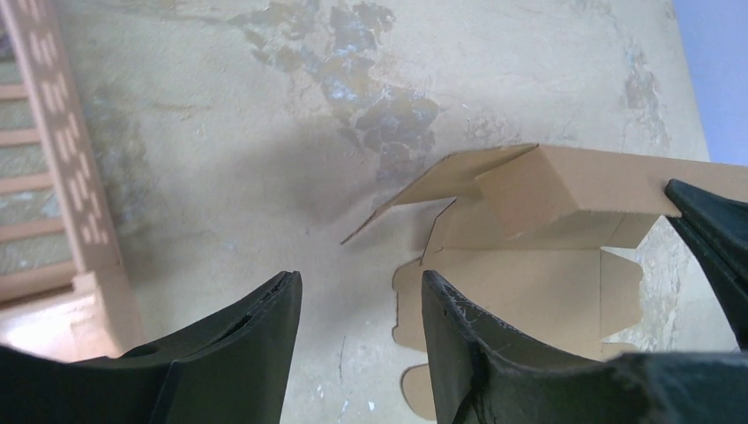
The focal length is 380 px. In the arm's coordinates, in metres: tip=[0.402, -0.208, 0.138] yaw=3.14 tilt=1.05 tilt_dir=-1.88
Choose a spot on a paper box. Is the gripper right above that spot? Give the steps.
Paper box: at (554, 202)
Going straight down, the gripper lands at: (284, 275)
Offset right in the image ≈ 0.099 m
Offset up in the image ≈ 0.036 m
Image right, in the arm's axes = (cos(yaw), sin(yaw)) = (cos(3.14), sin(3.14)) = (-1.000, 0.002)
Image up, in the arm's axes = (-sin(yaw), cos(yaw)) = (-0.002, -1.000)
Move = offset right * image right + offset up * image up = 0.099 * (-1.000, 0.002) + 0.036 * (-0.002, -1.000) = (-0.099, -0.036) m
Target = tip + move = (0.402, -0.208) + (-0.099, -0.036) = (0.303, -0.244) m
Distance to move = sqrt((-0.099)^2 + (-0.036)^2) = 0.105 m
Lined up (within 0.02 m)? 0.105 >= 0.02, so no
